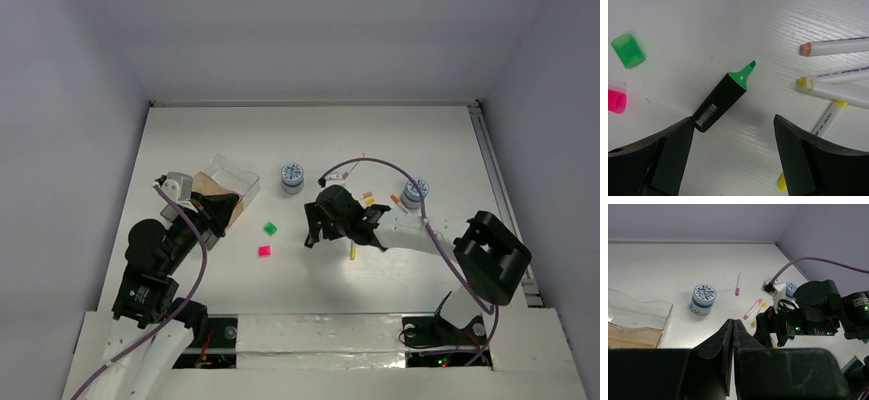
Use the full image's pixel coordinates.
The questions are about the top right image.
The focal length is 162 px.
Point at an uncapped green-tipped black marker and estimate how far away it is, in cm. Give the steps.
Pixel: (720, 101)
Edge pixels: (716, 86), (734, 103)
Size in the image = √((734 - 716)² + (103 - 86)²) = 25 px
Real size ≈ 2.6 cm
Distance from the camera = focal length × real size / size in the image = 162 × 2.6 / 25 = 16.8 cm
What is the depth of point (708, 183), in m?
0.210
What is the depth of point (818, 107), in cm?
17.1
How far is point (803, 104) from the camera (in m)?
0.172
